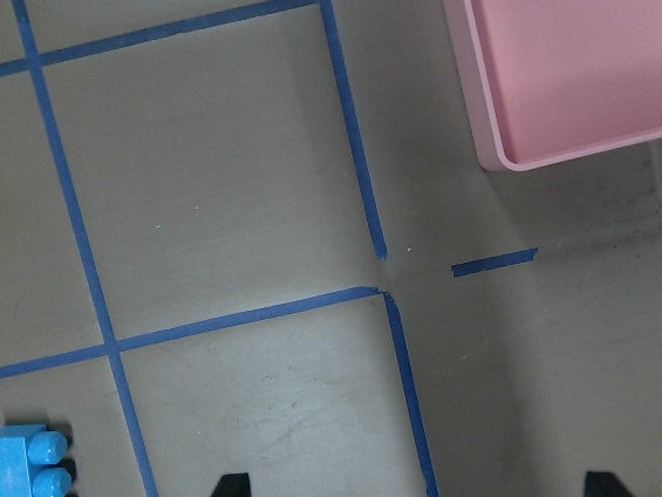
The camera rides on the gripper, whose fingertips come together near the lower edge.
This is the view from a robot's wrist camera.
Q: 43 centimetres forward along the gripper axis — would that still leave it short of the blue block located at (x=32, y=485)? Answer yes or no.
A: no
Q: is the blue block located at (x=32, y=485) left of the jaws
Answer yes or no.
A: yes
